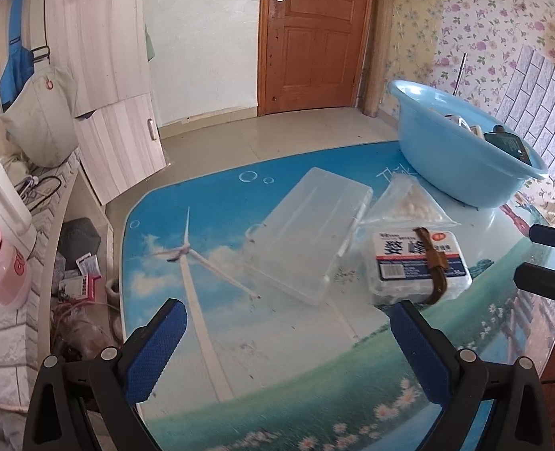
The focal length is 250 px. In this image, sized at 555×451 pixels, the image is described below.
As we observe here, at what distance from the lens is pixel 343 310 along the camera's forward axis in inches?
6.00

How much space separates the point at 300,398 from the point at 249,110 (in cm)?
169.1

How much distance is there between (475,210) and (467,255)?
3.61 inches

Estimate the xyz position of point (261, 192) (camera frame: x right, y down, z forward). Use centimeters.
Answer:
(-1.6, -3.1, 23.5)

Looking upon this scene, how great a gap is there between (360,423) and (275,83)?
1.751 meters

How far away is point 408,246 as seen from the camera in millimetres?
155

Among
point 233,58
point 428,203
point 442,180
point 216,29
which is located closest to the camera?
point 428,203

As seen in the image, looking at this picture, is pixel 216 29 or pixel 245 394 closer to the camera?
pixel 245 394

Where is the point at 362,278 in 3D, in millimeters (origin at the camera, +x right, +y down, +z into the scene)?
(62, 39, 170)

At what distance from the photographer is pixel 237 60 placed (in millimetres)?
1262

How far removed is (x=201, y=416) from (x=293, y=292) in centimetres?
10.2

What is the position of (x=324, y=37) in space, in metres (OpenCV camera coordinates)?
(0.310, -1.308, 1.318)

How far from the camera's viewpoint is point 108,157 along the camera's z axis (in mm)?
740

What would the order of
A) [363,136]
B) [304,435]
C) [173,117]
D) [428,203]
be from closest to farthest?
[304,435]
[428,203]
[173,117]
[363,136]

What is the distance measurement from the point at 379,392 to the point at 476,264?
0.156m

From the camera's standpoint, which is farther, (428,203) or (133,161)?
(133,161)

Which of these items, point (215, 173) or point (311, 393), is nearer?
point (311, 393)

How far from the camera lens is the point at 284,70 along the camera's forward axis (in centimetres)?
142.2

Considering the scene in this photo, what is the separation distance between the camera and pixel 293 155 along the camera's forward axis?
28.4cm

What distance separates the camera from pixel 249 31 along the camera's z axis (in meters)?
1.140

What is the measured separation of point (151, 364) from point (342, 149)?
30.1 centimetres

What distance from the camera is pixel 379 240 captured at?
162mm

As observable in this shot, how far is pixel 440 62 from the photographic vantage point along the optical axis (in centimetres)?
105.0
